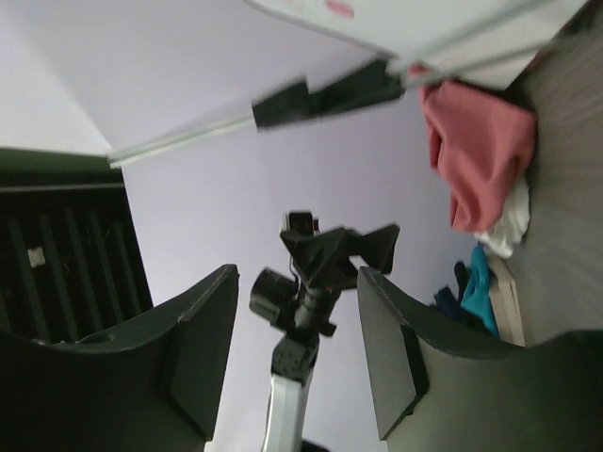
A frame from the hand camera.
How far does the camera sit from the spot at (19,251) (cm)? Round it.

175 cm, roughly.

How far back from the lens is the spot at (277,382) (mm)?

559 mm, roughly.

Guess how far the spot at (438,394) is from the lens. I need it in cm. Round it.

It's 6 cm away.

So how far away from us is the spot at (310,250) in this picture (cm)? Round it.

About 46 cm from the camera.

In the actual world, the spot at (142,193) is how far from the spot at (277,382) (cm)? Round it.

~72 cm

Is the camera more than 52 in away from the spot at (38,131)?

no

